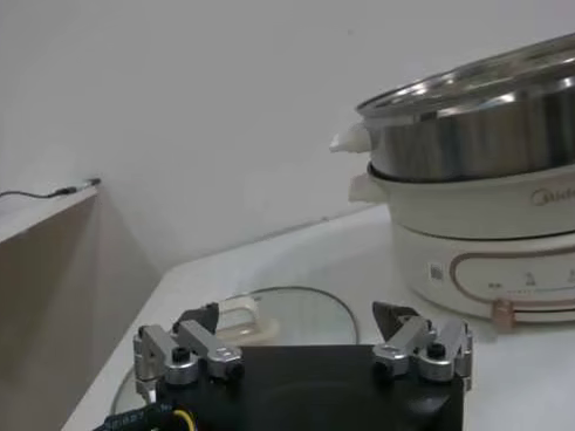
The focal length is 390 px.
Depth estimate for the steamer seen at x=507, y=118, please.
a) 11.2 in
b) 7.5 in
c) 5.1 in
a) 11.2 in
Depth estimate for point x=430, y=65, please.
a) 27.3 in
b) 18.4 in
a) 27.3 in
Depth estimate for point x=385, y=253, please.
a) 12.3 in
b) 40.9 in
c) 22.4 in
c) 22.4 in
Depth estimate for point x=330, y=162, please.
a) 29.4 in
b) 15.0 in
a) 29.4 in
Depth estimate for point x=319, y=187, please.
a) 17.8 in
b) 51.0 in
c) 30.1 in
c) 30.1 in
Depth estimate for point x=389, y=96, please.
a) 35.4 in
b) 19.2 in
b) 19.2 in
